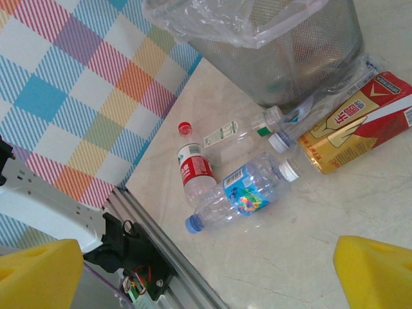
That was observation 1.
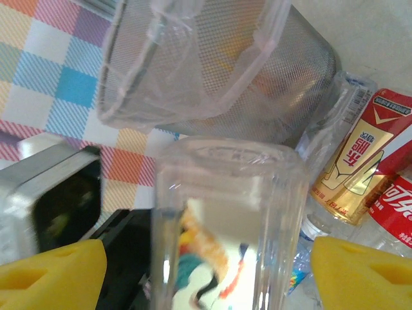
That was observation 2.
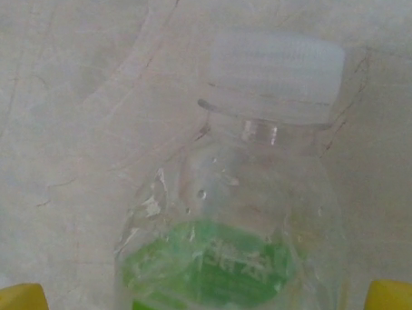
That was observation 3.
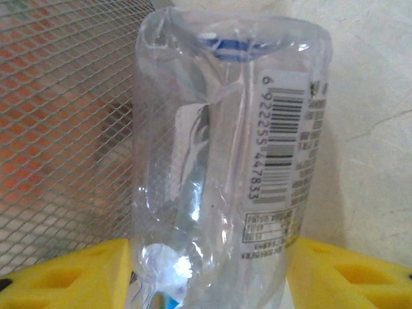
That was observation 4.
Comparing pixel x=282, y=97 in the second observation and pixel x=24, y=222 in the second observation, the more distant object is pixel x=282, y=97 in the second observation.
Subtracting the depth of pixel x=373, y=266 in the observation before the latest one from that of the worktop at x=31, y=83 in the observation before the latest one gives 43 mm.
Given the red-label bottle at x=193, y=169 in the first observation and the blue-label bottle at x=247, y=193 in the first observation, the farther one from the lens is the red-label bottle.
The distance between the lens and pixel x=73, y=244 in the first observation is 89 mm.
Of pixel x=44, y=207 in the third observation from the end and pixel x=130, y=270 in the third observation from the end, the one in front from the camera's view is pixel x=44, y=207 in the third observation from the end.
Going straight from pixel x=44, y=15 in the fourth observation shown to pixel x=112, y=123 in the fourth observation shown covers 39 mm.
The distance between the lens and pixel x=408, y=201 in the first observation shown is 290 mm.
